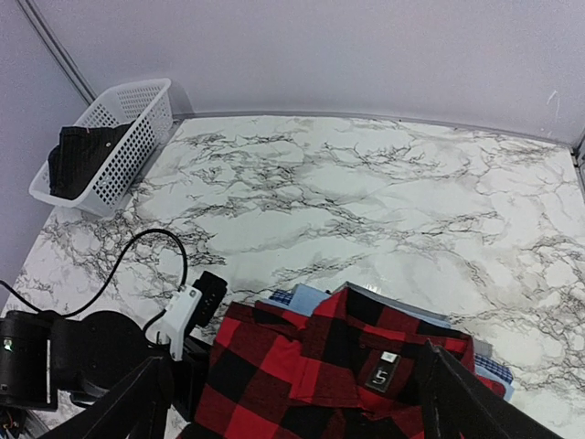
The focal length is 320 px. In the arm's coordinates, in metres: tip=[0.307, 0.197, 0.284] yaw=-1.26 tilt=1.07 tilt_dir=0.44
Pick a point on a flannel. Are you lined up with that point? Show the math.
Flannel: at (289, 377)
Going straight down, the gripper lands at: (330, 393)
Offset right in the picture ≈ -0.032 m
Offset up in the picture ≈ 0.015 m
Picture right, in the arm's axes = (cos(yaw), sin(yaw)) = (cos(-1.26), sin(-1.26)) = (0.306, -0.952)
Picture up, in the arm's axes = (-sin(yaw), cos(yaw)) = (0.952, 0.306)
Move = offset right × picture right + offset up × picture up = -0.032 × (0.306, -0.952) + 0.015 × (0.952, 0.306) = (0.004, 0.035) m
Goal = tip + move = (0.307, 0.197) + (0.004, 0.035) = (0.311, 0.232) m
Distance to move = √(0.004² + 0.035²) = 0.035 m
Lined up (within 0.02 m)? 0.035 ≥ 0.02, so no
